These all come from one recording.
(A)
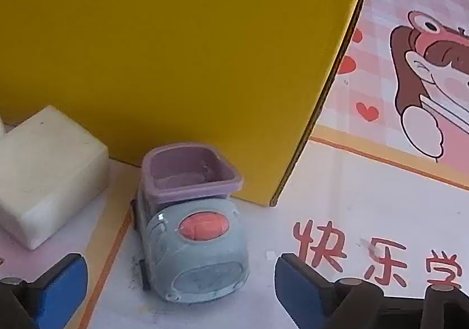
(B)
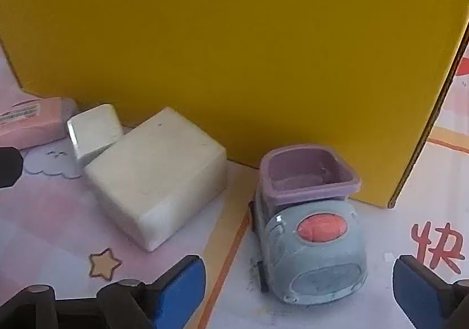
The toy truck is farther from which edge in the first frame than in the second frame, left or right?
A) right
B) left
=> A)
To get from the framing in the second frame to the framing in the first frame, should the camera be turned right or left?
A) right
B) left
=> A)
